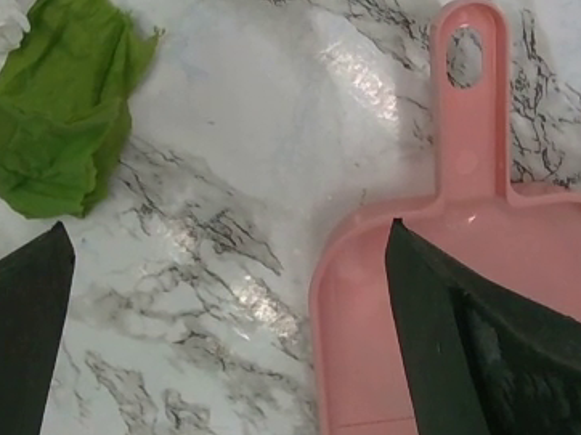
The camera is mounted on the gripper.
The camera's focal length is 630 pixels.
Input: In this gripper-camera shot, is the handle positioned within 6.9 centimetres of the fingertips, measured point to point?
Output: no
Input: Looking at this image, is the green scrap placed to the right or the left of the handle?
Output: left
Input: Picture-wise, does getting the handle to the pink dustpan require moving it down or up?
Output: down
